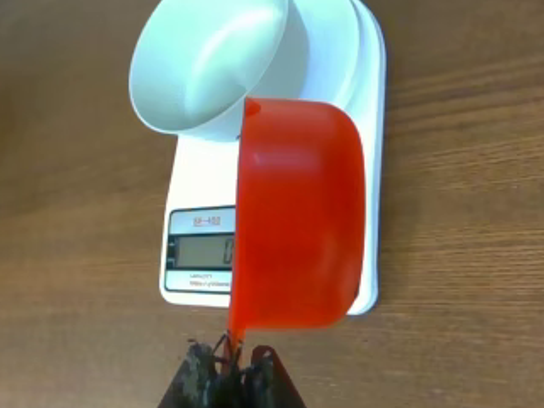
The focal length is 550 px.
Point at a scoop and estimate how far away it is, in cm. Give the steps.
Location: (300, 226)
Edges: (293, 327), (306, 102)
Apparent size = √((306 − 293)² + (327 − 102)²) = 225 px
Actual size ≈ 4.2 cm
Distance from the camera = focal length × actual size ÷ apparent size = 550 × 4.2 ÷ 225 = 10.3 cm
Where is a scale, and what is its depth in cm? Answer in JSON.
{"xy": [344, 68], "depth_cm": 31.9}
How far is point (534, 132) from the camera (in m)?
0.28
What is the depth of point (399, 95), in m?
0.33
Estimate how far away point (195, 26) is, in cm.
37.6
